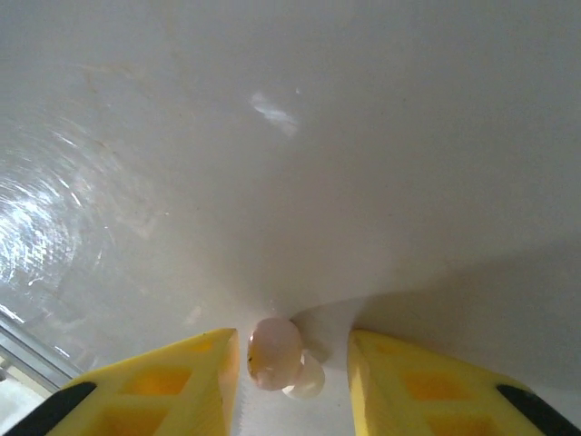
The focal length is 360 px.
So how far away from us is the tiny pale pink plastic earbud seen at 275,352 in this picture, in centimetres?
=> about 8.8 cm
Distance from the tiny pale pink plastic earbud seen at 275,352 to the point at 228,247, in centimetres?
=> about 2.9 cm
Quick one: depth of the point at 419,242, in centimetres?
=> about 7.0 cm
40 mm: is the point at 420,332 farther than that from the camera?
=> yes
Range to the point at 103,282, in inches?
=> about 4.9 in
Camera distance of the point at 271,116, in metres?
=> about 0.067 m
